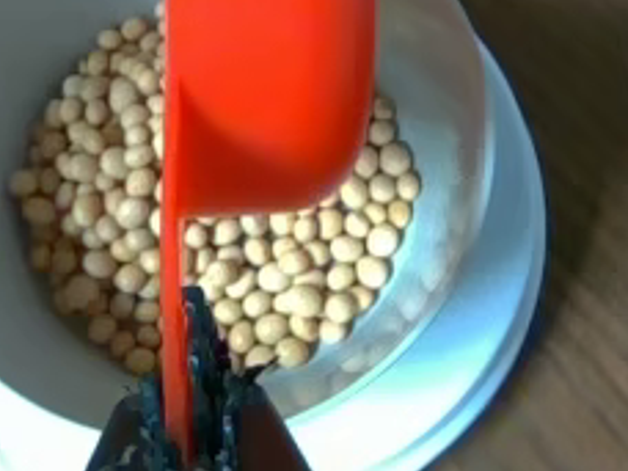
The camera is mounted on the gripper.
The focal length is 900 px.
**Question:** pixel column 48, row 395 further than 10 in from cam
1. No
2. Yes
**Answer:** 1. No

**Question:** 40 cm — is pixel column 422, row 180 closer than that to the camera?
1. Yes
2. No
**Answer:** 1. Yes

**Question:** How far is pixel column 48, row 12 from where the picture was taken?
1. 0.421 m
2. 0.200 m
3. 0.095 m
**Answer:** 2. 0.200 m

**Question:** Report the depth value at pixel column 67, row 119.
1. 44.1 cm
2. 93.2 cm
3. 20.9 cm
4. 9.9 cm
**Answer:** 3. 20.9 cm

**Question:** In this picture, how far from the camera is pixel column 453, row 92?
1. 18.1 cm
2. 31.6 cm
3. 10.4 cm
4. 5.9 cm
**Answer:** 1. 18.1 cm

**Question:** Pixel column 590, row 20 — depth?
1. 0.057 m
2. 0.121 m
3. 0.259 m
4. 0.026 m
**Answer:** 3. 0.259 m

